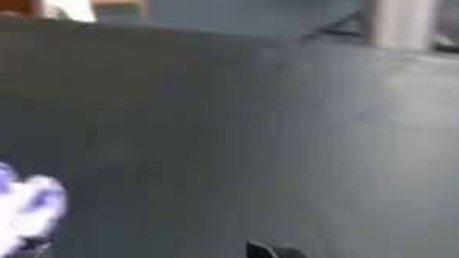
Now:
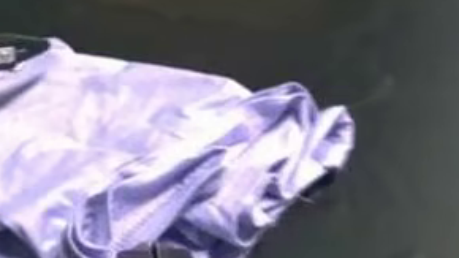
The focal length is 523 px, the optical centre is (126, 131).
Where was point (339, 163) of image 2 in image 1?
[38, 232]
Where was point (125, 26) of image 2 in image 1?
out of view
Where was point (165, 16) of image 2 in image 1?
out of view
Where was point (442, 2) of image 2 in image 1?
[177, 65]
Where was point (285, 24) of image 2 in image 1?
[43, 92]
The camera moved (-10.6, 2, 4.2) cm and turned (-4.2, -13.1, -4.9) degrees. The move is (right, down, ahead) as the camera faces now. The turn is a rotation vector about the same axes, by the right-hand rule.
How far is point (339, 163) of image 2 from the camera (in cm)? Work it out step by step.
In image 1: (38, 232)
Lens distortion: small
Without the rotation = (38, 232) rotated by (4.2, 13.1, 4.9) degrees = (152, 189)
Shift in x = 152 - 339 = -187 px
Pixels from centre = 152 - 126 = 26 px
Depth = (focal length × move right - pixels from centre × move ahead) / shift = (523 × (-10.6) - 26 × 4.2) / (-187) = (-5543.8 - 109.2) / (-187) = -5653 / (-187) = 30.2 cm
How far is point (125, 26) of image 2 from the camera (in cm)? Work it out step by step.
In image 1: out of view, so can't triangulate
Depth by eye ≈ 53.7 cm
